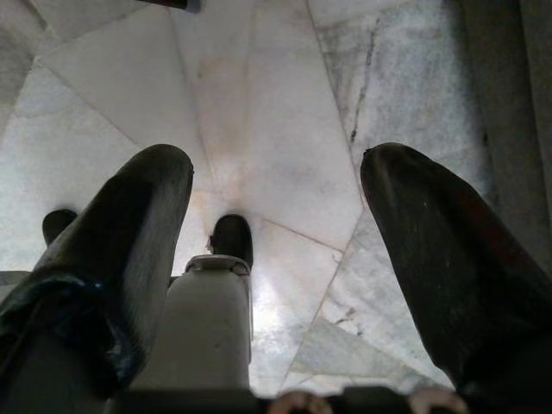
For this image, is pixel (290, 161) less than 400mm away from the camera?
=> no
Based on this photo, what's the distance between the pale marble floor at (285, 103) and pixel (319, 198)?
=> ~184mm
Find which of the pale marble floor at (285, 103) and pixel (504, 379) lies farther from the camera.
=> the pale marble floor at (285, 103)
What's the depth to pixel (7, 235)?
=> ~616mm
